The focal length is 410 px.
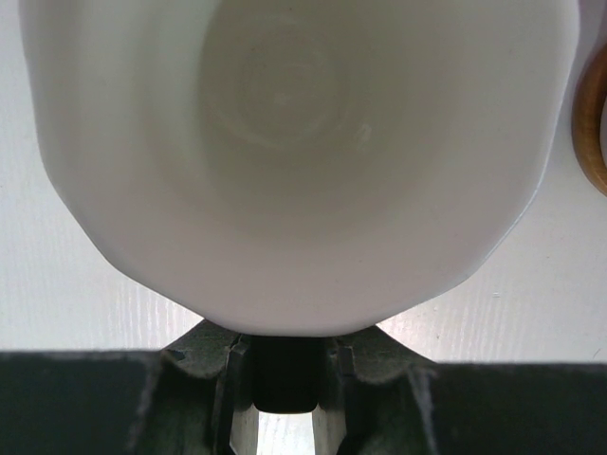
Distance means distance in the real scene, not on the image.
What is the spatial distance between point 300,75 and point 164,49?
43 millimetres

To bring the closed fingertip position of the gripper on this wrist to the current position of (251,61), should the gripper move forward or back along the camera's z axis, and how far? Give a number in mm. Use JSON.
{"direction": "back", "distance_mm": 38}

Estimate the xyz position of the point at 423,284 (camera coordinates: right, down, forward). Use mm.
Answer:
(21, 10, 73)

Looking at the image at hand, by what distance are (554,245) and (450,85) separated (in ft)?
0.523

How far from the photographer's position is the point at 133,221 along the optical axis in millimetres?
69

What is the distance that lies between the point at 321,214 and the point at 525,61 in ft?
0.143

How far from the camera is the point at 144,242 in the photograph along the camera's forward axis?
0.070m

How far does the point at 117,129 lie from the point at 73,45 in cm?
1.4

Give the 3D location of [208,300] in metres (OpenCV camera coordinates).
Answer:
(-0.017, 0.013, 0.073)

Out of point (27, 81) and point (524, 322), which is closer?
point (27, 81)

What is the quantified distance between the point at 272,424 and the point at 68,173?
0.635ft

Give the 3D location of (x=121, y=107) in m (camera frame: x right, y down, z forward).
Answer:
(-0.031, -0.020, 0.068)

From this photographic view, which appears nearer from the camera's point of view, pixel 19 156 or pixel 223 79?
pixel 223 79

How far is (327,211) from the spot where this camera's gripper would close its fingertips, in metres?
0.071

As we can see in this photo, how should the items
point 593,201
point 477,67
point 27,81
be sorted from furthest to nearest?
point 593,201 > point 27,81 > point 477,67

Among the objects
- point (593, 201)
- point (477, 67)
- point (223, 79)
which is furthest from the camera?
point (593, 201)

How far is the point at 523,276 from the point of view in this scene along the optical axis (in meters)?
0.203

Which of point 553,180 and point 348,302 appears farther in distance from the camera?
point 553,180

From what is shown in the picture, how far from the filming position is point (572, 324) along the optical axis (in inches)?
8.29

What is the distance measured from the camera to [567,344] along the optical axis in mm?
214

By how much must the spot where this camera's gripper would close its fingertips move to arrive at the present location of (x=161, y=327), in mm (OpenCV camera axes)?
(-65, 33, 53)

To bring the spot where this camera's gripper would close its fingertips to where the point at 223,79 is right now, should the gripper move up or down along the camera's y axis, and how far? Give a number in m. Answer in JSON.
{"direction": "up", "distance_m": 0.055}

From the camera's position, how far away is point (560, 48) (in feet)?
0.215

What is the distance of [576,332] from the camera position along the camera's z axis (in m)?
0.212

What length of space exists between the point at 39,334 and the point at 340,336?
18.6cm

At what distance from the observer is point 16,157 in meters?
0.179

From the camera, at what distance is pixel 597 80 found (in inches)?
6.91
